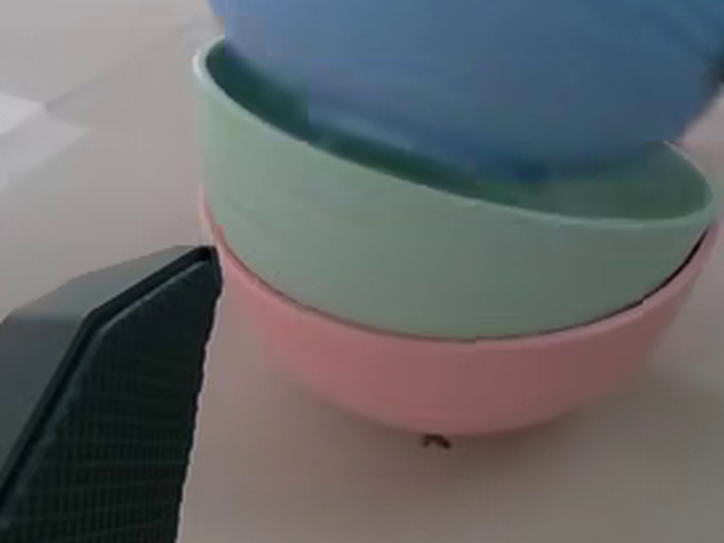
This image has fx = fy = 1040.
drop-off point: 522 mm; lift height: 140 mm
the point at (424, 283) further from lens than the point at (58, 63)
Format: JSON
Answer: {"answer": false}
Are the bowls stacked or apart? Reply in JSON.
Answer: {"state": "stacked"}
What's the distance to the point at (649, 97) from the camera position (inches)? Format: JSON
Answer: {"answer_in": 8.1}
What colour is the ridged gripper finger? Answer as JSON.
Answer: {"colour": "black"}
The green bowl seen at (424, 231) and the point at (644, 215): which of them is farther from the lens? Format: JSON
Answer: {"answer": "point at (644, 215)"}
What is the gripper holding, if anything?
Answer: It's unclear whether the gripper is holding anything, as only one dark jaw is plainly in view, beside some stacked bowls.
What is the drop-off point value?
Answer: The drop-off point is 522 mm.
